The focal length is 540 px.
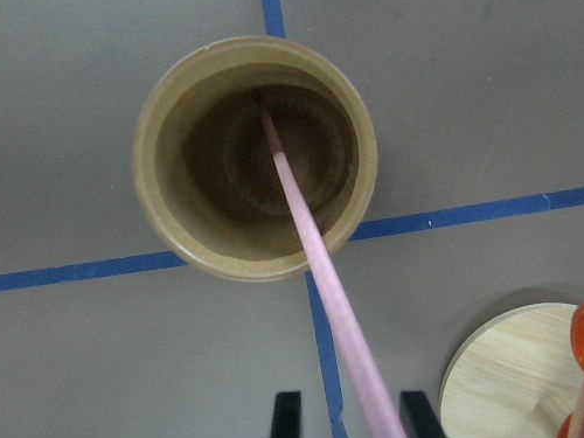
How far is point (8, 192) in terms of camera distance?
32.1 centimetres

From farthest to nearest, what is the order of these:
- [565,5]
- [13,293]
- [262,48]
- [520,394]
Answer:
[13,293]
[520,394]
[565,5]
[262,48]

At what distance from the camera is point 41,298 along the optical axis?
32.9 centimetres

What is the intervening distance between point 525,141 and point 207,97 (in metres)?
0.18

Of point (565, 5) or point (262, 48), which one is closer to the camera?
point (262, 48)

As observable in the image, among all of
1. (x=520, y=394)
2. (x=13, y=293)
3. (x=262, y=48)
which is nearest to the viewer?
(x=262, y=48)

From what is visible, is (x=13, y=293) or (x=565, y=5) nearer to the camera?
(x=565, y=5)

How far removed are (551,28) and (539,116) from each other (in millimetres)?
46

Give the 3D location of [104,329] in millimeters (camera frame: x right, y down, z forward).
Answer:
(-113, 67, 329)

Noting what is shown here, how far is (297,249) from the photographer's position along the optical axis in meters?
0.20

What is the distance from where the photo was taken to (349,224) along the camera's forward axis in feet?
0.59

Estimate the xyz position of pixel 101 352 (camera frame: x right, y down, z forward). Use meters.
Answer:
(-0.116, 0.081, 0.331)

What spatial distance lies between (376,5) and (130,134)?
154mm

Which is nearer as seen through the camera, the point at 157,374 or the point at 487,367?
the point at 487,367

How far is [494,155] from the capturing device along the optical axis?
29.6cm

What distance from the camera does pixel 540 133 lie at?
0.29m

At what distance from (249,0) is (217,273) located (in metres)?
0.18

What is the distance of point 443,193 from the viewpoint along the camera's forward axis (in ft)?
0.99

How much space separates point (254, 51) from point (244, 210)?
0.12 m

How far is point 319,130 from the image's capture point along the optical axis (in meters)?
0.29

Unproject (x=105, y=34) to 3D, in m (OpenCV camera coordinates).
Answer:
(-0.103, -0.102, 0.304)

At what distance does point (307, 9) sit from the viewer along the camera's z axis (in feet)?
0.96

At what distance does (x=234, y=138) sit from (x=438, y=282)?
5.57 inches
